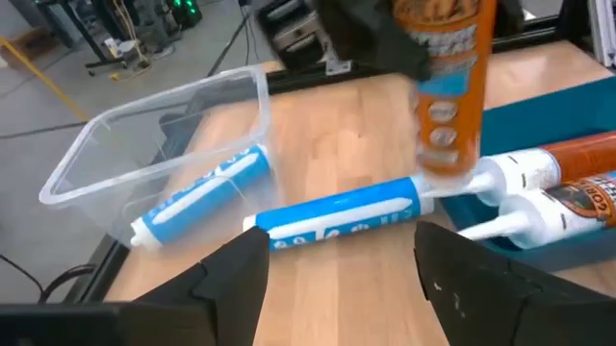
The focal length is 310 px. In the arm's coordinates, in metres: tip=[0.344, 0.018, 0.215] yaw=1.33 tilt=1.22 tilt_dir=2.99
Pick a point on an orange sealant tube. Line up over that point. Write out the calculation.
Orange sealant tube: pixel (448, 87)
Where the gripper would land: below the image
Error right in the image ≈ 0.062 m
Error up in the image ≈ 0.081 m
Image right, in the arm's axes = (cos(yaw), sin(yaw)) = (cos(1.33), sin(1.33)) = (0.238, 0.971)
Image up, in the arm's axes = (-sin(yaw), cos(yaw)) = (-0.971, 0.238)
Move = error right × image right + error up × image up = 0.062 × (0.238, 0.971) + 0.081 × (-0.971, 0.238) = (-0.064, 0.079) m
Target = tip + move = (0.344, 0.018) + (-0.064, 0.079) = (0.280, 0.097) m
Distance to move = √((-0.064)² + 0.079²) = 0.102 m
Lined up before the move (within 0.02 m)? 0.102 ≥ 0.02, so no
